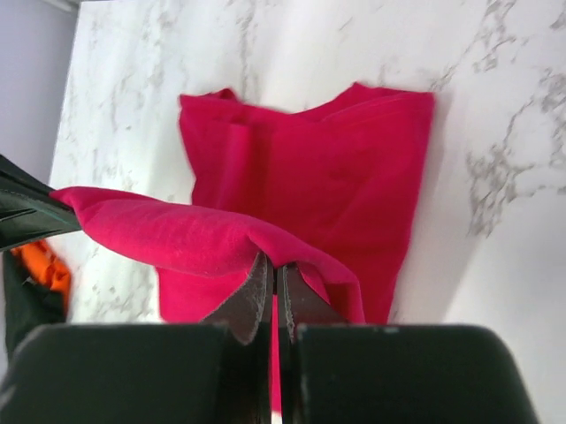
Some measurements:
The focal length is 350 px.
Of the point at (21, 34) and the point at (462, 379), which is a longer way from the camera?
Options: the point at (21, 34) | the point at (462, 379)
the point at (21, 34)
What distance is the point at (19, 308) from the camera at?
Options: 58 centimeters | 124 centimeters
58 centimeters
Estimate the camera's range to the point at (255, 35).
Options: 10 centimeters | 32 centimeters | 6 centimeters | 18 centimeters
32 centimeters
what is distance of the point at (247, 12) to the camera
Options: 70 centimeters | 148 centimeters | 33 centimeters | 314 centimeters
33 centimeters
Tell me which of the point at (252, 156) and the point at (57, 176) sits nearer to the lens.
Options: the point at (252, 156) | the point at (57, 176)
the point at (252, 156)
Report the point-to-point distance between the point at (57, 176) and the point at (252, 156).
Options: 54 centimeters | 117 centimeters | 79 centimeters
54 centimeters
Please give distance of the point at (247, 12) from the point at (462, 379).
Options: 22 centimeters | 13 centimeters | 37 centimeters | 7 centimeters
37 centimeters
